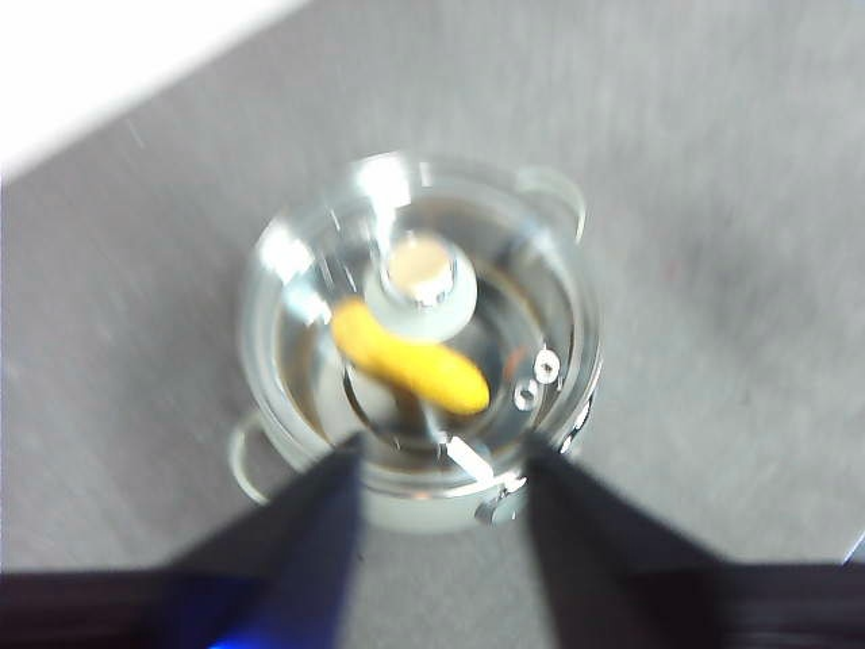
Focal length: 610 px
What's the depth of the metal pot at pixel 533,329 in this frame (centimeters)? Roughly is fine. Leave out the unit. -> 44
